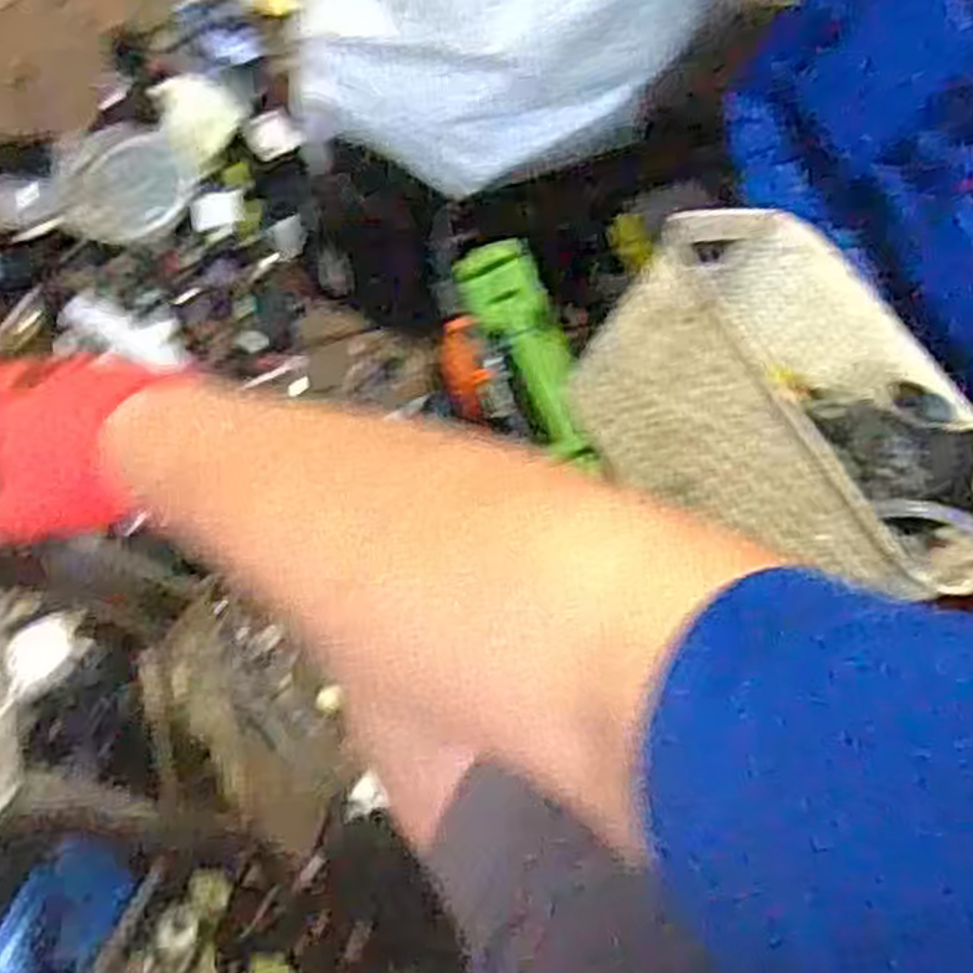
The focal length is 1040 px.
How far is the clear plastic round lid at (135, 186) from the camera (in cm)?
103.7
